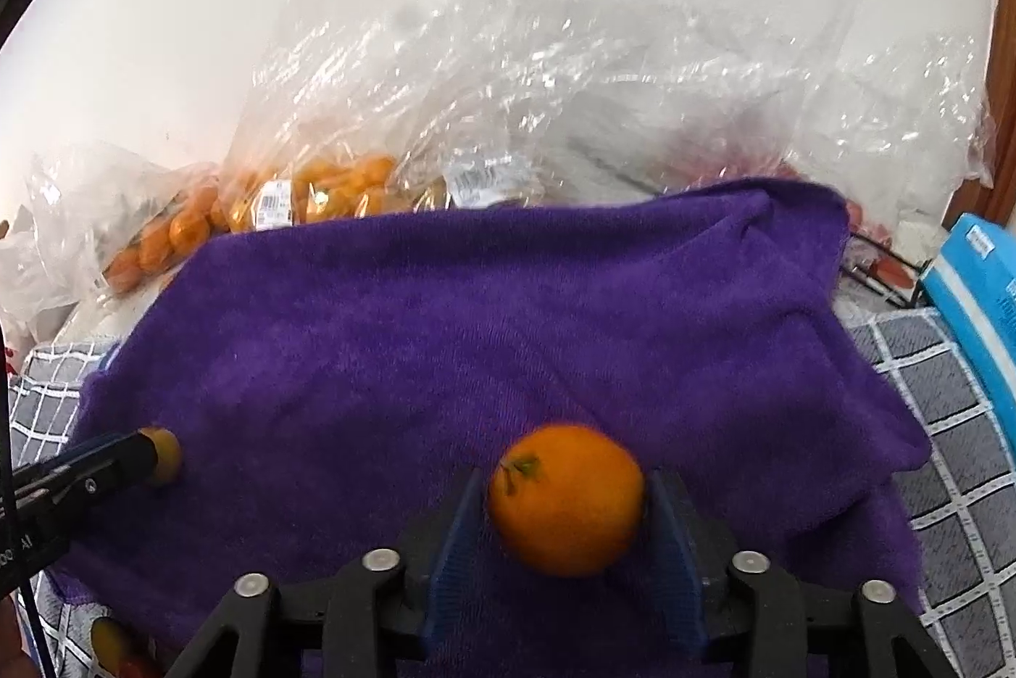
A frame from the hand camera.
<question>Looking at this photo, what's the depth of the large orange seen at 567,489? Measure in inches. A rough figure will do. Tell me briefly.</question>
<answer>Along the camera's viewing axis, the large orange seen at 567,489 is 4in out.</answer>
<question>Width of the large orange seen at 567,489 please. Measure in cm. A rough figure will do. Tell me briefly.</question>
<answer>From the image, the width of the large orange seen at 567,489 is estimated at 4cm.</answer>
